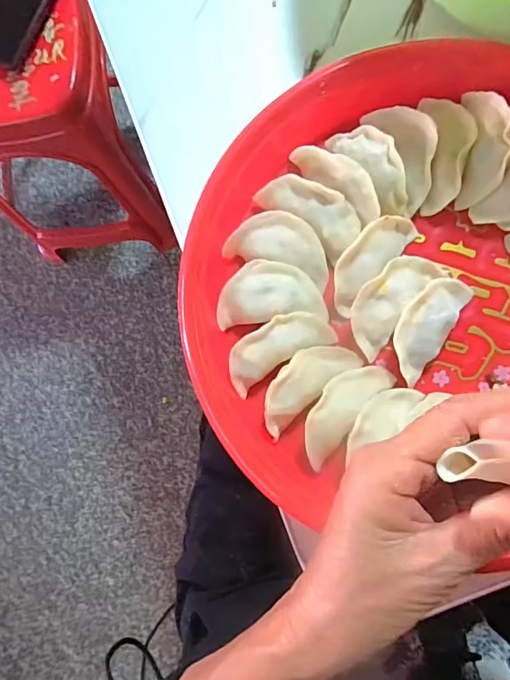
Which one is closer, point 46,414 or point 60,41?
point 60,41

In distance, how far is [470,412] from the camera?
175 millimetres

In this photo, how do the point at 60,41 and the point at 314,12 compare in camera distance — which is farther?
the point at 60,41

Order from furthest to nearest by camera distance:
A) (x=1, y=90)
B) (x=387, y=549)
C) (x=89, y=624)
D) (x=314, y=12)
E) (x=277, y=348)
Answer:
(x=89, y=624), (x=1, y=90), (x=314, y=12), (x=277, y=348), (x=387, y=549)

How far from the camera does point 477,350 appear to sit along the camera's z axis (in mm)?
294

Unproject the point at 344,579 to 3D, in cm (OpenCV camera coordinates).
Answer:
(3.6, 9.7, 17.8)

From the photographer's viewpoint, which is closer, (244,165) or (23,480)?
(244,165)

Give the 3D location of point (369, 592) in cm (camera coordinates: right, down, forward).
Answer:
(4.6, 10.0, 17.4)

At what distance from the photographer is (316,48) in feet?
1.100

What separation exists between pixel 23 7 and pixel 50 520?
902 mm

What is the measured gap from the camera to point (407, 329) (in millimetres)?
277

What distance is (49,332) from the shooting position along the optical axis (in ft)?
3.410

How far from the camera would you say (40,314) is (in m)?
1.046

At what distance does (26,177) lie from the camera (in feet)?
3.488

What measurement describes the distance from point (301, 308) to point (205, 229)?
0.080 m

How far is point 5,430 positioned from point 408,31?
3.377 feet

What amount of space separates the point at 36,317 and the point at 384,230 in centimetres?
95.1

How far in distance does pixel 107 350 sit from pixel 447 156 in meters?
0.862

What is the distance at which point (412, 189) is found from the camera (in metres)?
0.302

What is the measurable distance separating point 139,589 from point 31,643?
0.247m

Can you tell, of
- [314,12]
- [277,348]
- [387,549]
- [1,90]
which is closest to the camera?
[387,549]

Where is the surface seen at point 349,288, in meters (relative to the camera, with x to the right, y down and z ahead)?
(0.061, -0.032, 0.291)

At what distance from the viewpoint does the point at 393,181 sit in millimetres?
295
